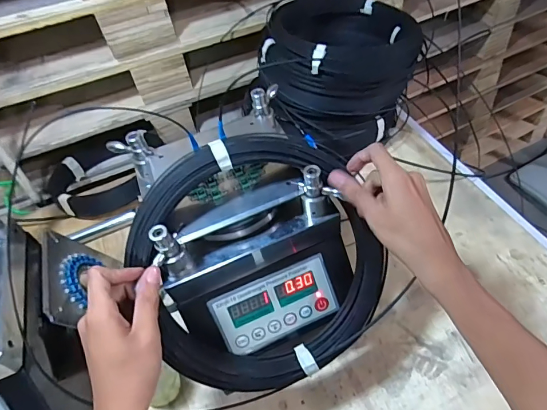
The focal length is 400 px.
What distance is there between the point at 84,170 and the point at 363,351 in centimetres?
80.2

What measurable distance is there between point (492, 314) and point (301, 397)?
326mm

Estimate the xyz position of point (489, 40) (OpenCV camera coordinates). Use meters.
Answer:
(0.689, -0.524, 1.234)

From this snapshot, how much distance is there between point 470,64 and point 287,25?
2.779 feet

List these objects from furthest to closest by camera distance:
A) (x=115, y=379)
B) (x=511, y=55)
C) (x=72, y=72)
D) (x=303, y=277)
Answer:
(x=511, y=55) > (x=72, y=72) > (x=303, y=277) > (x=115, y=379)

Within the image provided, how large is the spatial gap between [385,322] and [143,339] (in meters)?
0.395

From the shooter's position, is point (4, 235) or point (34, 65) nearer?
point (4, 235)

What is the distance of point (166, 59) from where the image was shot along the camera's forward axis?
0.893 m

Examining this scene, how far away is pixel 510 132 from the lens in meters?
1.730

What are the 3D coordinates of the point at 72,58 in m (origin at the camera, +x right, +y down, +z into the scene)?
(-0.428, -0.315, 0.879)

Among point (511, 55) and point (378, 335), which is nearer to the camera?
point (378, 335)

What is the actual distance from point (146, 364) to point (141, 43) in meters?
0.710

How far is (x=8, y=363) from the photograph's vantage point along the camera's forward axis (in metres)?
0.442

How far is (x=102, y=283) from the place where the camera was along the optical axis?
0.376 metres

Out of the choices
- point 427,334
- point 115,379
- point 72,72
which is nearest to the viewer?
point 115,379

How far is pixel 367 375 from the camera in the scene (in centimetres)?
57.9

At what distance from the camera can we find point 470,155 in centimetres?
156.9

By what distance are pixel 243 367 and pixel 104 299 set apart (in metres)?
0.185

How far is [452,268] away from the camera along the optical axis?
36.2 centimetres

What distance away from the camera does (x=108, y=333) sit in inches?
14.18

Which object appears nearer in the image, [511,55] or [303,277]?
[303,277]

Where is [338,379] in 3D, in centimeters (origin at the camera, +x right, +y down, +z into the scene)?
(9.6, 25.5, 58.2)

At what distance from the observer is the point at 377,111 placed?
779 millimetres
